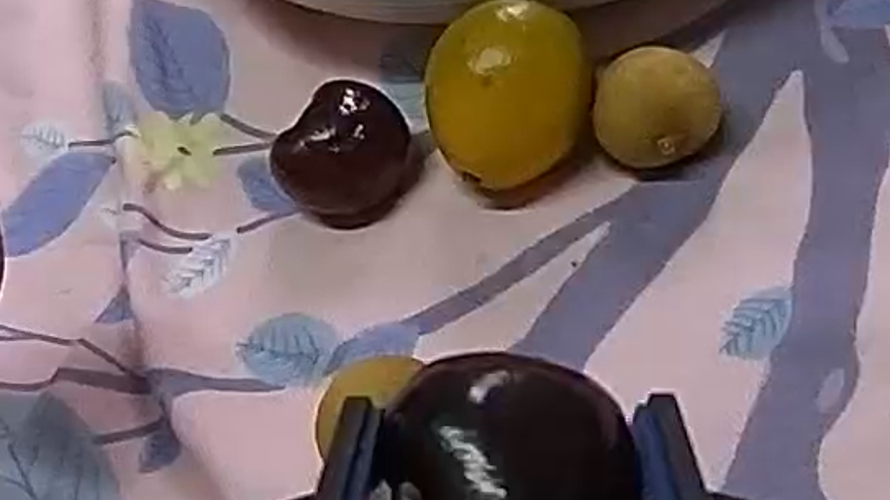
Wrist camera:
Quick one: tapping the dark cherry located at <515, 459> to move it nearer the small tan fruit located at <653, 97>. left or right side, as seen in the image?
Left.
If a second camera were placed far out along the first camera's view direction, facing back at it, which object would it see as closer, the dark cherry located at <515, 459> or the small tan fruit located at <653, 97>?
The small tan fruit.
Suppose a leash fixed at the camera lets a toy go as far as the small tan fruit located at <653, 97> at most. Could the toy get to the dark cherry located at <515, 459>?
Yes.
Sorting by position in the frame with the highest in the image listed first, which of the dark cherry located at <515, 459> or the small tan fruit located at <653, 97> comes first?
The small tan fruit.
